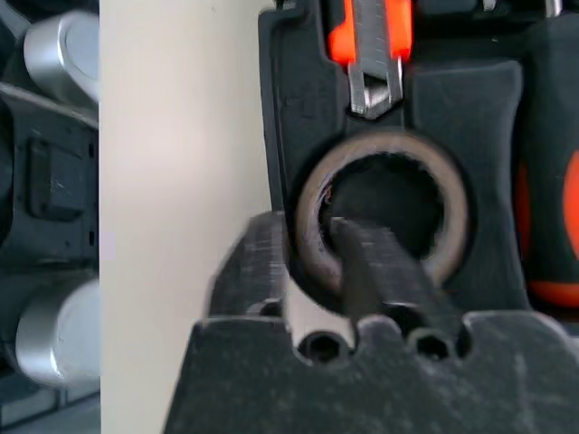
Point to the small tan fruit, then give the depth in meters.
can't see any small tan fruit

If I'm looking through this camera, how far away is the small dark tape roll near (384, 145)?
0.103 meters

